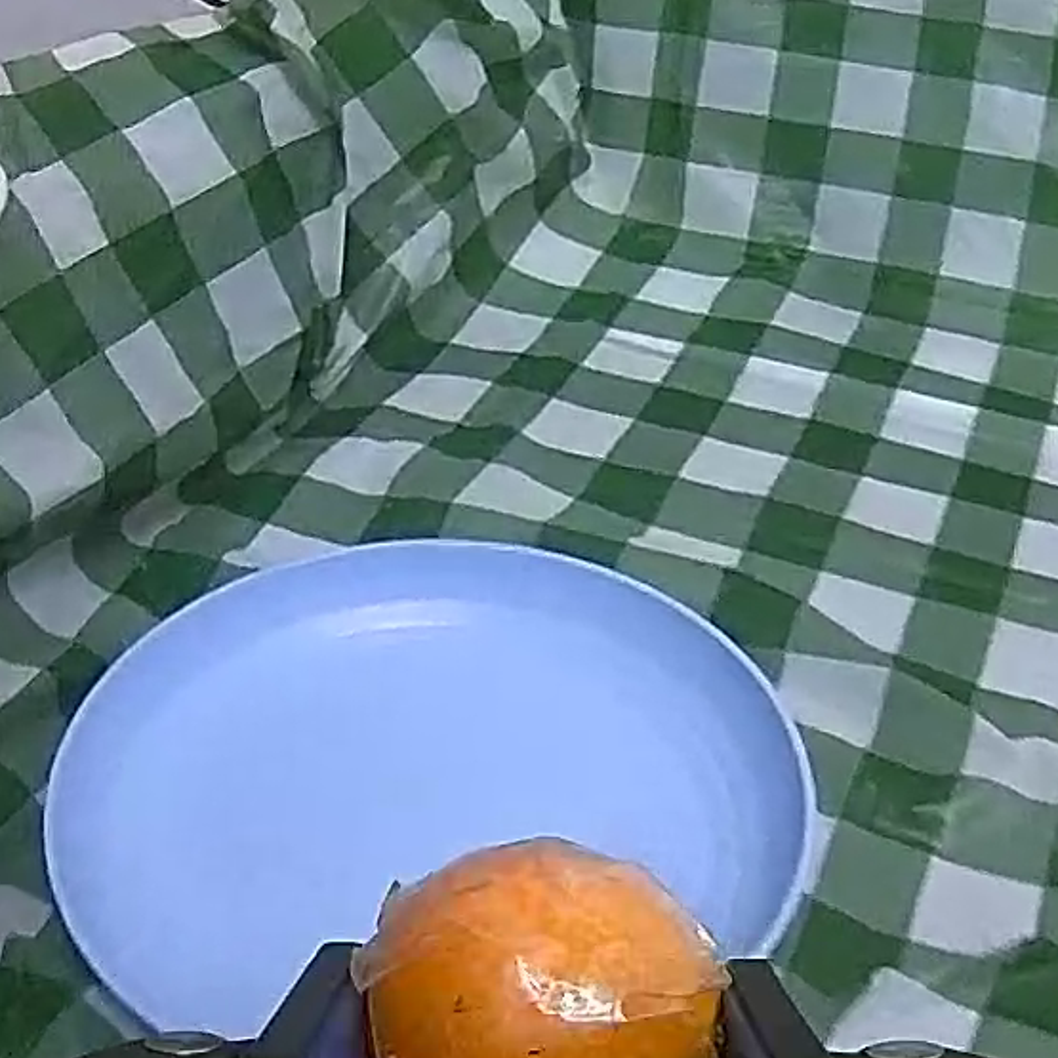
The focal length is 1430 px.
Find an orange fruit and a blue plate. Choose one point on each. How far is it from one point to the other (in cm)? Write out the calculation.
Orange fruit: pixel (544, 996), depth ≈ 12.4 cm
Blue plate: pixel (323, 729), depth ≈ 40.3 cm
Offset across the image ≈ 6.5 cm
Depth offset = 40.3 − 12.4 = 27.9 cm
Straight-line distance = √(offset across the image² + depth offset²) = √(6.5² + 27.9²) = 28.6 cm
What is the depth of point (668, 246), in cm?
63.0
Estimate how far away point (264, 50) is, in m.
0.491
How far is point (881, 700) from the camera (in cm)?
41.5
